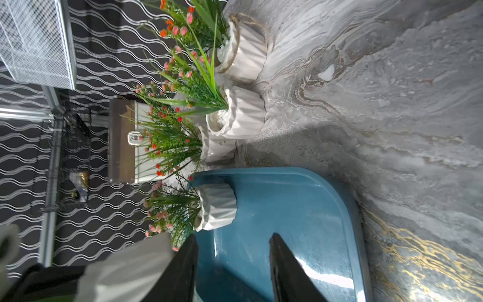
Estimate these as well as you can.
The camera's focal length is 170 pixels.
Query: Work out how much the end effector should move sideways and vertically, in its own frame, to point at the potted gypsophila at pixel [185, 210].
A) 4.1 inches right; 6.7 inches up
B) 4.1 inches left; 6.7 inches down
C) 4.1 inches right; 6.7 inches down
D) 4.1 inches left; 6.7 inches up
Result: B
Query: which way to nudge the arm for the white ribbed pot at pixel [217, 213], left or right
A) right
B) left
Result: B
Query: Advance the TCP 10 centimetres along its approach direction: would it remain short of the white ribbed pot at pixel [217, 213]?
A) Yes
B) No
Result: A
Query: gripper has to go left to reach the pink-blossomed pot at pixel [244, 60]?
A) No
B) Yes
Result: A
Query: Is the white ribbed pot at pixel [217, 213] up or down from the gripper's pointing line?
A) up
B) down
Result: B
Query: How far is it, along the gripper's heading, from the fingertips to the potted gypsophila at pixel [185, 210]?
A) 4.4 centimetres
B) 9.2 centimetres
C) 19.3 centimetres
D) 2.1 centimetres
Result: C
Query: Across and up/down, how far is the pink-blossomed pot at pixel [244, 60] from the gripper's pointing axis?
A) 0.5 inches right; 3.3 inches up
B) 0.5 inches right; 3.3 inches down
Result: A
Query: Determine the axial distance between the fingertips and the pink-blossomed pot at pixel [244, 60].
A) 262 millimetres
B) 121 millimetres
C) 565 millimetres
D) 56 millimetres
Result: A
